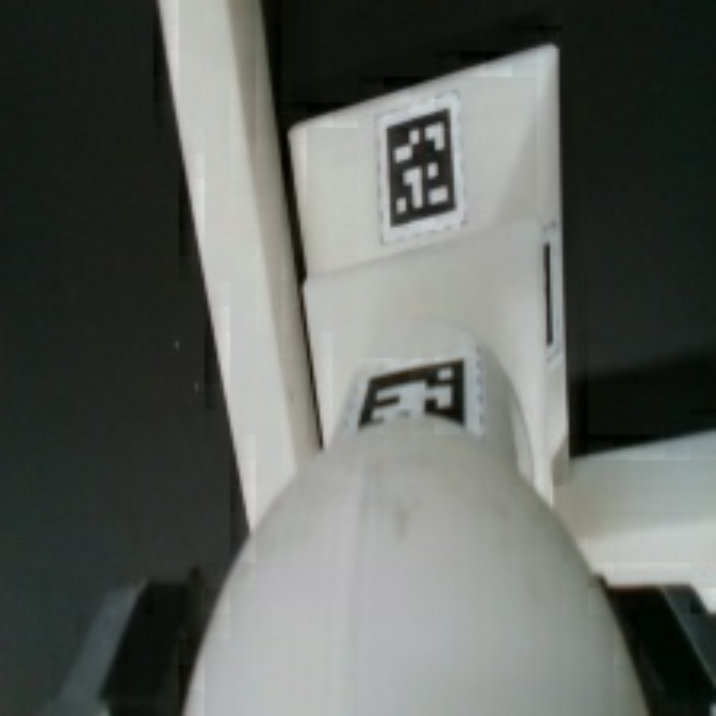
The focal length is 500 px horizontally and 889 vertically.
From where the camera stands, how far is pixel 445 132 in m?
0.157

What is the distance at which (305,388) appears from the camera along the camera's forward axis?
7.29 inches

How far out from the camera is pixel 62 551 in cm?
23.3

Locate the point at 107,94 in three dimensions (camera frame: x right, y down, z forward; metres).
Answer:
(-0.094, -0.053, 0.185)

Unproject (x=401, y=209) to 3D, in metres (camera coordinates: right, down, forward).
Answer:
(0.012, -0.025, 0.157)

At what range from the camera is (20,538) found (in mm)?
235

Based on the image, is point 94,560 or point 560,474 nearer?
point 560,474

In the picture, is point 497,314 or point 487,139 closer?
point 497,314

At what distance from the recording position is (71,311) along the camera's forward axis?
206 millimetres

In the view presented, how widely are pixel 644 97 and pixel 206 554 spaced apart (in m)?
0.195

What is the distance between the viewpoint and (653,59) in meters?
0.159

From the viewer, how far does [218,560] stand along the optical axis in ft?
0.730

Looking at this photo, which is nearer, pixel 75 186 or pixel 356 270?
pixel 356 270

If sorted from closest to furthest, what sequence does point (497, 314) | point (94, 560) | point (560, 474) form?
point (497, 314), point (560, 474), point (94, 560)

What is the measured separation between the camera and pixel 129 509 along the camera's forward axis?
22.3 cm

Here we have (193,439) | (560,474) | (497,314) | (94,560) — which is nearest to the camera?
(497,314)

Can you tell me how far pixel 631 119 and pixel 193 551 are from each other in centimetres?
19.5

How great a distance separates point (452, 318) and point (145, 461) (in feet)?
0.503

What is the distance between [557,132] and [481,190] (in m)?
0.028

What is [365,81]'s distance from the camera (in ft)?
0.564

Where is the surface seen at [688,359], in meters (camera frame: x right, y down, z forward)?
(0.114, 0.001, 0.177)

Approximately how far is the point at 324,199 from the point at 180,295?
0.222ft

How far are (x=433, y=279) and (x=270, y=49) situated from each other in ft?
0.293
